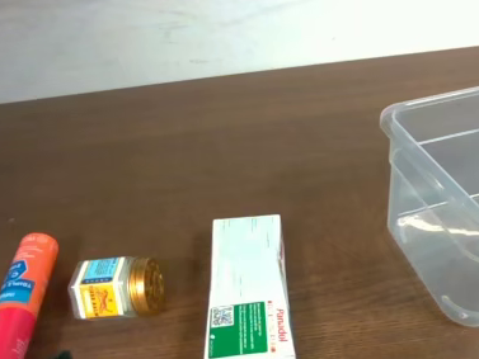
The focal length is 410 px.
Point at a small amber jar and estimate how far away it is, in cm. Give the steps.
Pixel: (116, 286)
Endpoints: (69, 290), (163, 284)
Apparent span = √((163 − 69)² + (290 − 284)²) = 94 px
Actual span ≈ 5.9 cm
Distance = focal length × actual span / apparent span = 410 × 5.9 / 94 = 25.7 cm
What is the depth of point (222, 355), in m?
0.231
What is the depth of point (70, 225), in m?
0.371
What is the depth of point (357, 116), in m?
0.476
